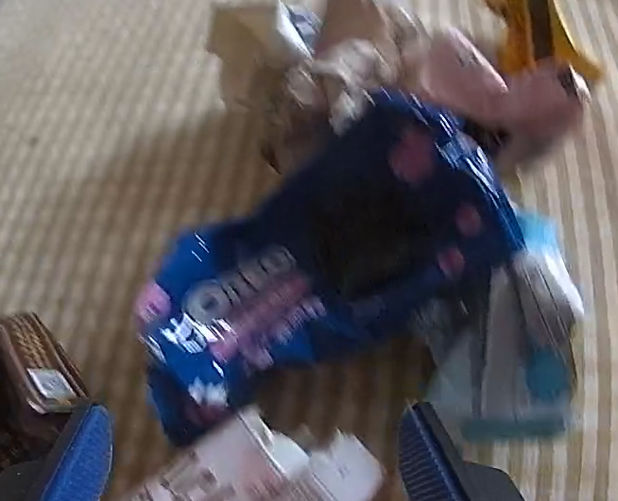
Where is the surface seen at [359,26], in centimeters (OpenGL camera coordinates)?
(1.8, 7.6, -18.6)

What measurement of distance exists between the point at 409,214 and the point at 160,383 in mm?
86

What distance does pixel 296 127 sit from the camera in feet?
0.58

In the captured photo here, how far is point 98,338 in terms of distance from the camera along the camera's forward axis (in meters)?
0.21

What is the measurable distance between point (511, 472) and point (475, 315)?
0.05 m

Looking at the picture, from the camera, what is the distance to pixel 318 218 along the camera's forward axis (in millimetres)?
176

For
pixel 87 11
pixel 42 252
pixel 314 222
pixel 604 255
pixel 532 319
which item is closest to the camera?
pixel 532 319

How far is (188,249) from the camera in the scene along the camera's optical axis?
0.17 m

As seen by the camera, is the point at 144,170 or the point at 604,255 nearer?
the point at 604,255

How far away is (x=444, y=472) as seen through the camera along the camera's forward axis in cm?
9.1

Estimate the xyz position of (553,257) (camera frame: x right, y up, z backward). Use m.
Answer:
(0.072, -0.001, -0.160)

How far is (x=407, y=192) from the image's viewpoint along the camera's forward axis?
0.17 meters

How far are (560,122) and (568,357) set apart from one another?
0.10 meters

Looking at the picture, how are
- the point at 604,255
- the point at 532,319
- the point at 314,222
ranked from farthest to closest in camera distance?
the point at 604,255 > the point at 314,222 > the point at 532,319

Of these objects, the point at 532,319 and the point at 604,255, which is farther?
the point at 604,255

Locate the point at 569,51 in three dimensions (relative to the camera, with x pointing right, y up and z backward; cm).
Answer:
(11.0, 8.3, -21.7)

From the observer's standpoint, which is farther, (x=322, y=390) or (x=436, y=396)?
(x=322, y=390)

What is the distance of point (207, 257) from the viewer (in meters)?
0.17

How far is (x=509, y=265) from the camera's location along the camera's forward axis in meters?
0.16

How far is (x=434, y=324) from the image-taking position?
0.553 feet

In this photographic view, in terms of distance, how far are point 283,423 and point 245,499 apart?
49mm

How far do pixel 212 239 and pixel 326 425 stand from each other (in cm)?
7.0

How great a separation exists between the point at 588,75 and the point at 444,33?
2.86 inches
